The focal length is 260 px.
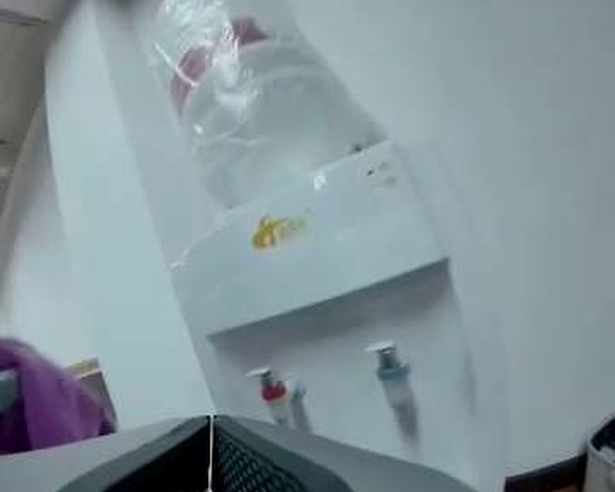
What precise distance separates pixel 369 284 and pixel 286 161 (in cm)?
17.0

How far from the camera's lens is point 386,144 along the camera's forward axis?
21.4 centimetres

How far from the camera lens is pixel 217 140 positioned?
0.296 m

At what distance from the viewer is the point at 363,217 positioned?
8.42 inches

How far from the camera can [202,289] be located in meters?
0.250

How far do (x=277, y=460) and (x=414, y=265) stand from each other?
17.4 cm

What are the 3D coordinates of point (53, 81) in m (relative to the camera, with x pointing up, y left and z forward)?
(0.942, 1.171, 0.818)

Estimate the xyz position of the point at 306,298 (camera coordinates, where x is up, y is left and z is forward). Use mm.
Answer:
(-44, 0, 222)

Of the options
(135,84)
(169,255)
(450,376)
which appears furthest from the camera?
(135,84)

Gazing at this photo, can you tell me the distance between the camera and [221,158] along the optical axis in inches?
11.74

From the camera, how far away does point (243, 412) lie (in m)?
0.250

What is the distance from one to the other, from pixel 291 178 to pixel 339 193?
0.335 feet

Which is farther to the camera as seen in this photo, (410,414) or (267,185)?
(267,185)

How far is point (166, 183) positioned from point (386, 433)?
73.0cm

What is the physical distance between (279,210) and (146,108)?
2.677ft

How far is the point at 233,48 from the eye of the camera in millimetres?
278

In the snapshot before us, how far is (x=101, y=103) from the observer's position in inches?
25.05

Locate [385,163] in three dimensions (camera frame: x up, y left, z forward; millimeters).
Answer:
(64, -62, 212)

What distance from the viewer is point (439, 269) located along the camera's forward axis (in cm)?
21.5

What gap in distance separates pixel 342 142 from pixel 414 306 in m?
0.206

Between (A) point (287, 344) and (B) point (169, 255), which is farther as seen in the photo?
(B) point (169, 255)

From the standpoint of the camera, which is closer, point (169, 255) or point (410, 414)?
point (410, 414)

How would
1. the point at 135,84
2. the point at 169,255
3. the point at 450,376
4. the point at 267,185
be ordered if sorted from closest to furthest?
the point at 450,376, the point at 267,185, the point at 169,255, the point at 135,84
